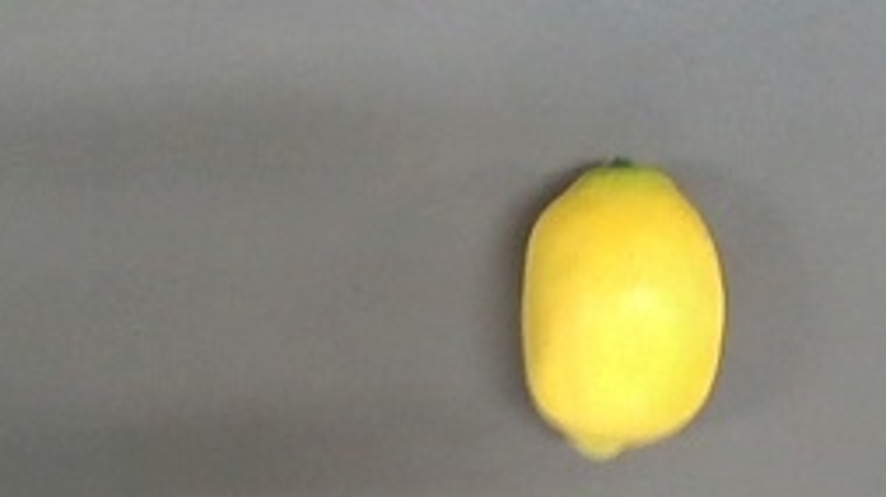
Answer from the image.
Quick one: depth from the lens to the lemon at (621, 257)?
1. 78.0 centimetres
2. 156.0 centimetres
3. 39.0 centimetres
3
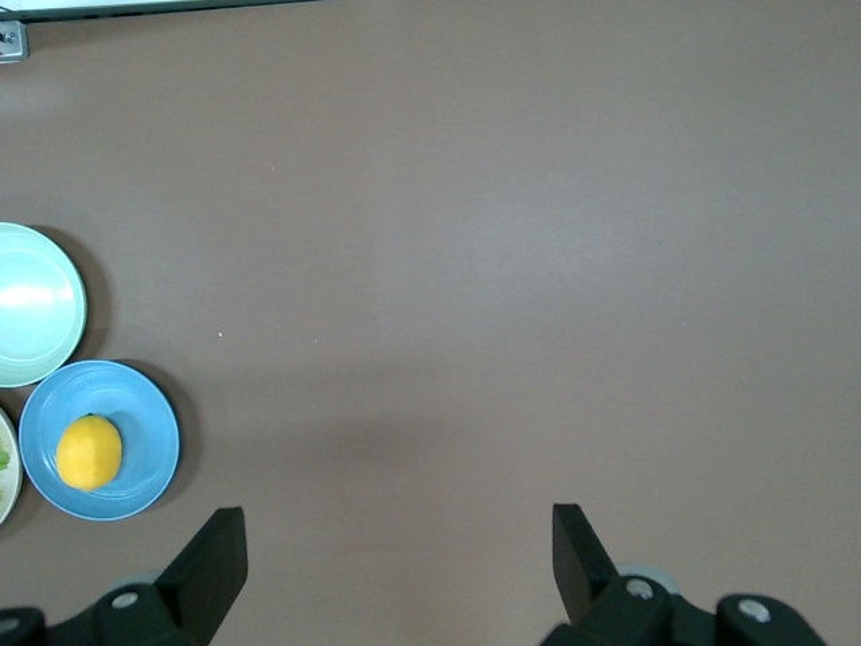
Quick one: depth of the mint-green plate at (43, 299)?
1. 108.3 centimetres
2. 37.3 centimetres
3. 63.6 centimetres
3
